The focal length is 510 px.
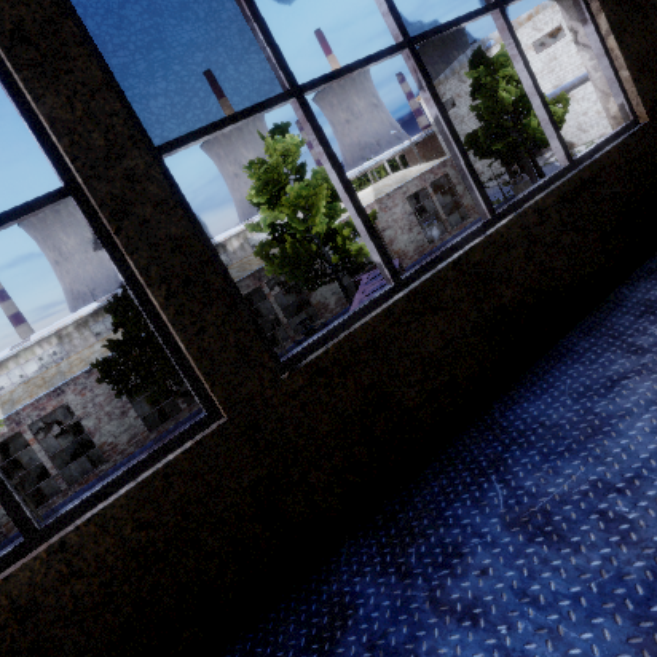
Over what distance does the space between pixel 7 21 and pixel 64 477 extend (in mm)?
23391

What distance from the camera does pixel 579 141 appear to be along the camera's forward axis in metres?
43.5

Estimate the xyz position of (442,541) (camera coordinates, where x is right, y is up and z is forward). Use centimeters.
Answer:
(52, -97, 242)

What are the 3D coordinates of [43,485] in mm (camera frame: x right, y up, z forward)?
(-16383, -8945, 29365)

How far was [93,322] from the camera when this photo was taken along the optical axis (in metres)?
42.0

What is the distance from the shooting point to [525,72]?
367cm

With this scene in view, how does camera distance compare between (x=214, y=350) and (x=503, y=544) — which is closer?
(x=503, y=544)

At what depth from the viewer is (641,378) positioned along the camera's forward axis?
2758 millimetres

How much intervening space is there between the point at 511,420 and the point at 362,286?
14.2 m

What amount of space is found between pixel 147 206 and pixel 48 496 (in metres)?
29.0

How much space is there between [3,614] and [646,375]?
3.21 m

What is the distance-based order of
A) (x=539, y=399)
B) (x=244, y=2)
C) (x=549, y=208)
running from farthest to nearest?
(x=549, y=208) → (x=539, y=399) → (x=244, y=2)

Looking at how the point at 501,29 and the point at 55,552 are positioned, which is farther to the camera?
the point at 501,29

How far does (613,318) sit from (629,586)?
2153 millimetres

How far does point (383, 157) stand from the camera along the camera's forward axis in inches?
2857

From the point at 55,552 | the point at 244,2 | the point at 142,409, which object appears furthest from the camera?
the point at 142,409

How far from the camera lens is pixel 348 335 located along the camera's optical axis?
9.39 feet

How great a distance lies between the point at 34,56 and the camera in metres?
2.19

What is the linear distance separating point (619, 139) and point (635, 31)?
3.14ft

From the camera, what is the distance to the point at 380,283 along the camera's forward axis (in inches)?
638

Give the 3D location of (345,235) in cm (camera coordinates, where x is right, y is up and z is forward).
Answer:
(67, 388, 2077)

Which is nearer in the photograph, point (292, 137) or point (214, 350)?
point (214, 350)

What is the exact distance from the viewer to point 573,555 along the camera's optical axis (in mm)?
2006
